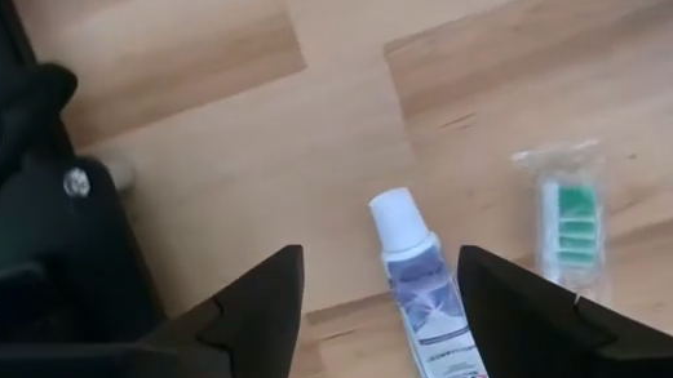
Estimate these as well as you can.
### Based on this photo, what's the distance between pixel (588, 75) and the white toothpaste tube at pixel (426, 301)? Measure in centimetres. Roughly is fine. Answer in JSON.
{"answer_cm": 10}

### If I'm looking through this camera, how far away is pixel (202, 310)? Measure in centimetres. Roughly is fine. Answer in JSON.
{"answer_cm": 7}

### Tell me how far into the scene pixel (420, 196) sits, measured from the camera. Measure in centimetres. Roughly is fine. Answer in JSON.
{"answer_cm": 16}

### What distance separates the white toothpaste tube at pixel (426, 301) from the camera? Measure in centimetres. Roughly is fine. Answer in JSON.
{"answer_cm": 15}

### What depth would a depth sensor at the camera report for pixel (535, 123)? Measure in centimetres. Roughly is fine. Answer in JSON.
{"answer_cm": 15}

